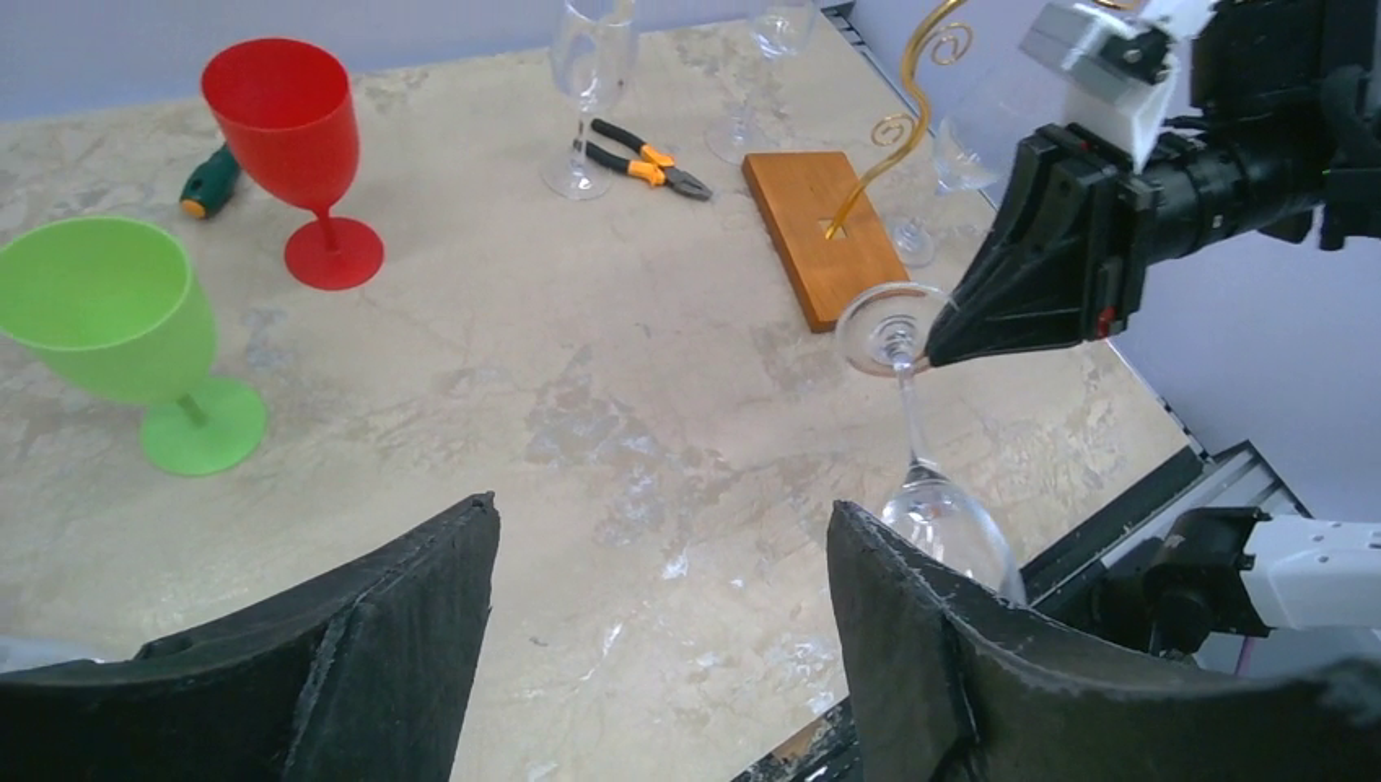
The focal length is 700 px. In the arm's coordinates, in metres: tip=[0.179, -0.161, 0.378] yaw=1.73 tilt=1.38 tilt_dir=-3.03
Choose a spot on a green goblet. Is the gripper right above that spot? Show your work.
Green goblet: at (103, 297)
Spot straight below the gripper: (555, 711)
Offset right in the picture: about -0.279 m
Offset up in the picture: about 0.192 m
Picture right, in the arm's axes = (cos(yaw), sin(yaw)) = (cos(1.73), sin(1.73)) = (-0.159, 0.987)
Picture up, in the arm's axes = (-sin(yaw), cos(yaw)) = (-0.987, -0.159)
Move = offset right * picture right + offset up * picture up = -0.279 * (-0.159, 0.987) + 0.192 * (-0.987, -0.159) = (-0.145, -0.306) m
New position = tip + move = (0.179, -0.161) + (-0.145, -0.306) = (0.034, -0.467) m
Distance to move = sqrt((-0.145)^2 + (-0.306)^2) = 0.339 m
Lined up (within 0.02 m)? 0.339 >= 0.02, so no
